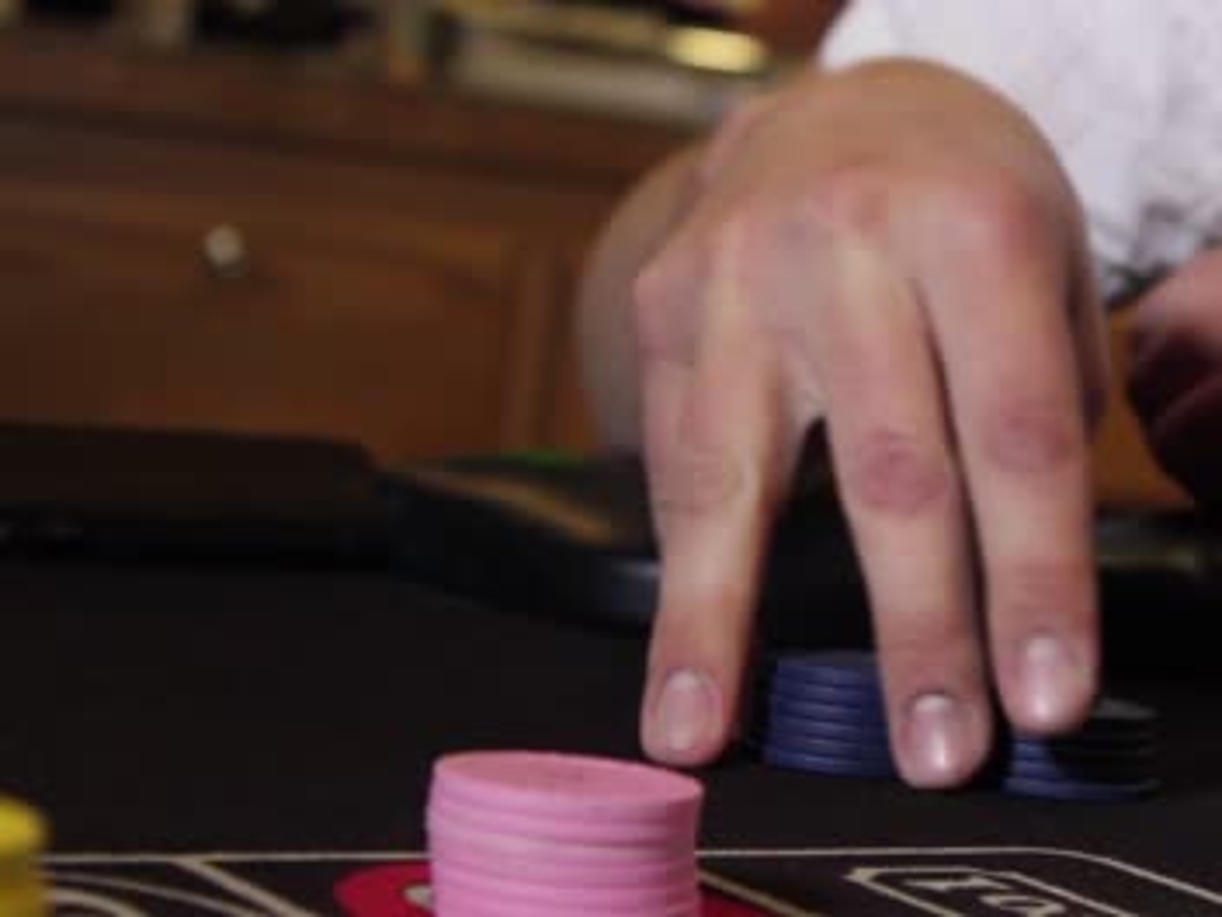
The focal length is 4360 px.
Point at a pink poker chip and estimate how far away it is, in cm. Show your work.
Location: (567, 786)
Edge pixels: (435, 772), (702, 797)
Apparent size = sqrt((702 - 435)^2 + (797 - 772)^2) = 268 px
Real size ≈ 3.9 cm
Depth = focal length * real size / apparent size = 4360 * 3.9 / 268 = 63.4 cm
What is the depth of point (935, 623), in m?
0.789
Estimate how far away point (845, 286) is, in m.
0.839
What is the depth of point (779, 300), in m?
0.851
